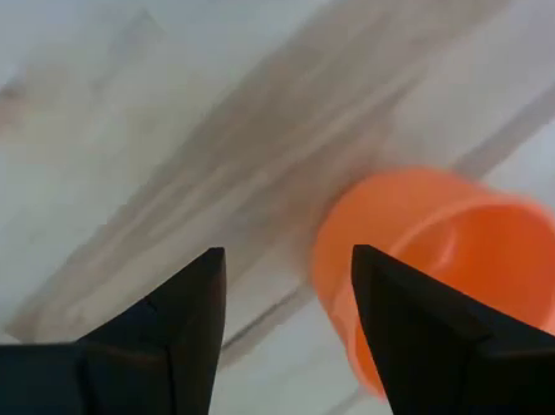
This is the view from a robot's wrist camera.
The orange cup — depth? I'd estimate 17.7 cm.
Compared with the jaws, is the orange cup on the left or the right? right
